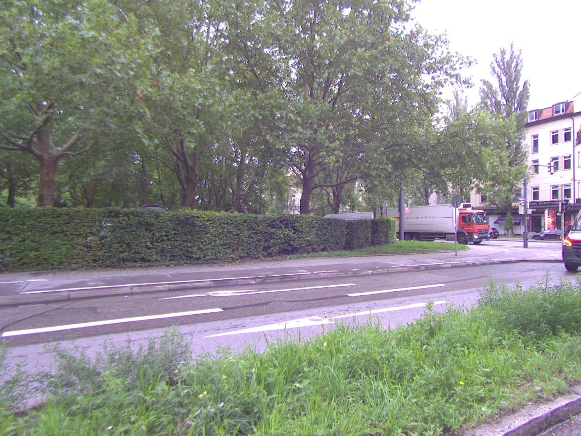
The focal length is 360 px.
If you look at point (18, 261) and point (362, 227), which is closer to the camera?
point (18, 261)

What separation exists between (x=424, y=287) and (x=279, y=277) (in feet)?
13.4

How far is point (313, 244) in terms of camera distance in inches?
642

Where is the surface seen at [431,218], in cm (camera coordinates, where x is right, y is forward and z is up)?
(1393, 3440, -9)

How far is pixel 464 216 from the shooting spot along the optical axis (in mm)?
31094

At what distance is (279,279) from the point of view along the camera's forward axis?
33.5 ft

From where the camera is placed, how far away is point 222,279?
965 centimetres

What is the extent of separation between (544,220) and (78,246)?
57.6 metres

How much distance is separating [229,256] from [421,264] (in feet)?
23.8

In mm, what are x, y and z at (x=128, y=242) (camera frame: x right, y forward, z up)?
(-5198, 11890, -759)

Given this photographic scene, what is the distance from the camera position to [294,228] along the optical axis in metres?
15.4

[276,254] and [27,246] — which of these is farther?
[276,254]

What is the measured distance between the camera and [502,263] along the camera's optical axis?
14.1m

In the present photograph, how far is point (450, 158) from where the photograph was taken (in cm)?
1624

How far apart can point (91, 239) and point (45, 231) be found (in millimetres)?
1175

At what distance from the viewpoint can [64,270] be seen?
10654mm

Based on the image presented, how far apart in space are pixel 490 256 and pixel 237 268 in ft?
37.7

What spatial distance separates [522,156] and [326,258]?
179 feet

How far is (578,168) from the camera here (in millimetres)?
49665

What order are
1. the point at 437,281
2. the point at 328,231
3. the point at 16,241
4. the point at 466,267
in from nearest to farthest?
the point at 437,281, the point at 16,241, the point at 466,267, the point at 328,231

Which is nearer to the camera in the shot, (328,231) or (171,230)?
(171,230)

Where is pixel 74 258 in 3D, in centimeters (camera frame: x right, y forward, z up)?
(-648, 1120, -119)

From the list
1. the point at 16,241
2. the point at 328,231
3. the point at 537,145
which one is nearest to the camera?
the point at 16,241
